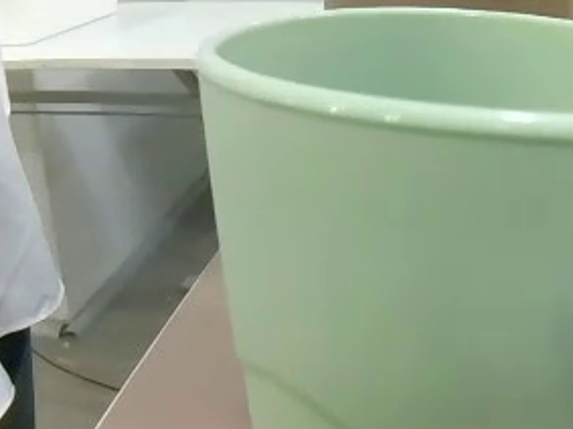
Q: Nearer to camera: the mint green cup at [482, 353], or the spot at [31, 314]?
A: the mint green cup at [482, 353]
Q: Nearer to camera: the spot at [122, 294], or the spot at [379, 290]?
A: the spot at [379, 290]
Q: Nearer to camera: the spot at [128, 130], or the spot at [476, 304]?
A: the spot at [476, 304]
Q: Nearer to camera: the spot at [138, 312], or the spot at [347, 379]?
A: the spot at [347, 379]
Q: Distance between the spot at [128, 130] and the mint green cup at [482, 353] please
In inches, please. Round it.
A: 89 inches
